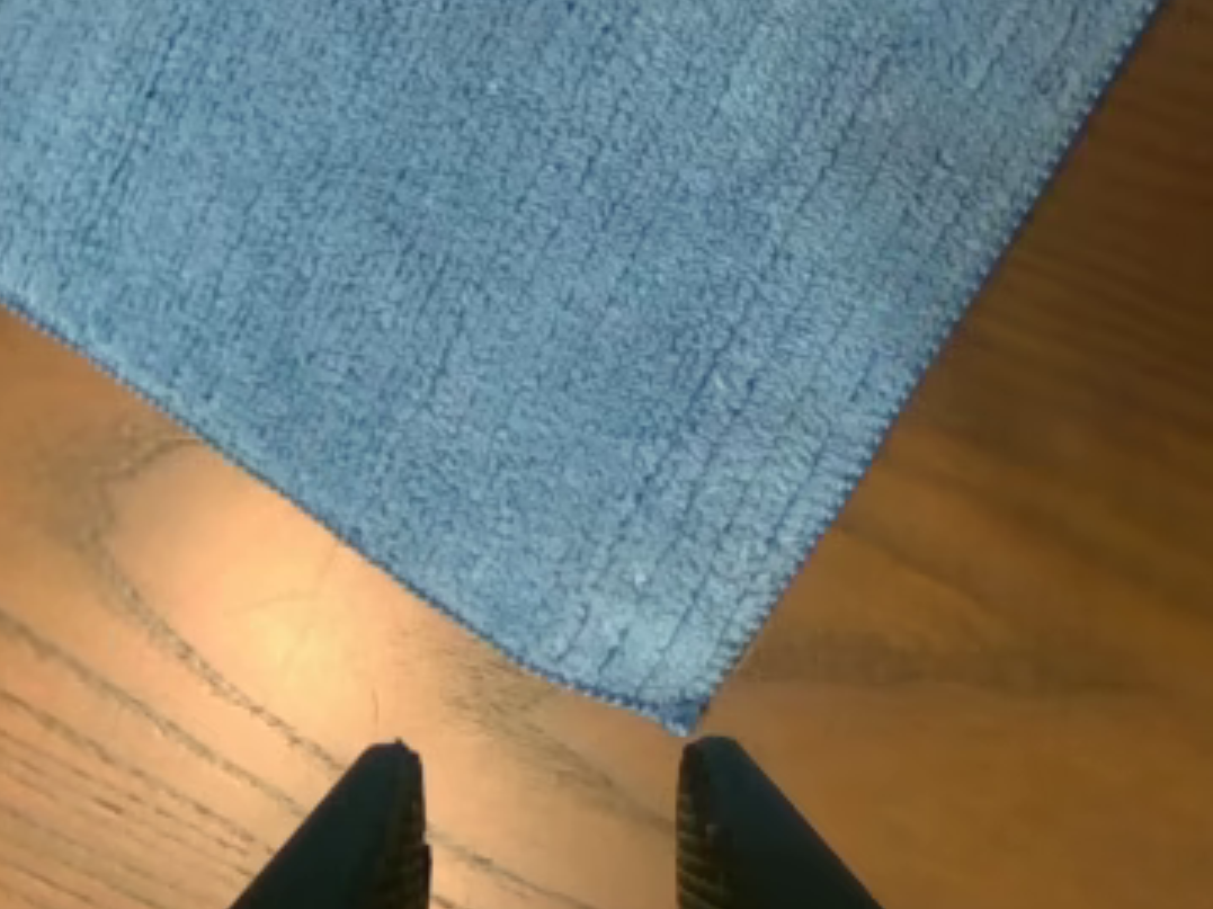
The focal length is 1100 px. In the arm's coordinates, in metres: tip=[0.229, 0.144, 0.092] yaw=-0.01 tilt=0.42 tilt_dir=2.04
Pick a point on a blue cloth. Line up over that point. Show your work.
Blue cloth: pixel (498, 136)
Going straight down, the gripper lands at: (658, 583)
Error right in the picture ≈ -0.030 m
Error up in the picture ≈ 0.081 m
Picture right, in the arm's axes = (cos(yaw), sin(yaw)) = (cos(-0.01), sin(-0.01)) = (1.000, -0.010)
Picture up, in the arm's axes = (-sin(yaw), cos(yaw)) = (0.010, 1.000)
Move = error right × picture right + error up × picture up = -0.030 × (1.000, -0.010) + 0.081 × (0.010, 1.000) = (-0.029, 0.081) m
New position = tip + move = (0.229, 0.144) + (-0.029, 0.081) = (0.200, 0.225) m
Distance to move = √((-0.029)² + 0.081²) = 0.086 m
Lined up already (within 0.02 m)? 0.086 ≥ 0.02, so no
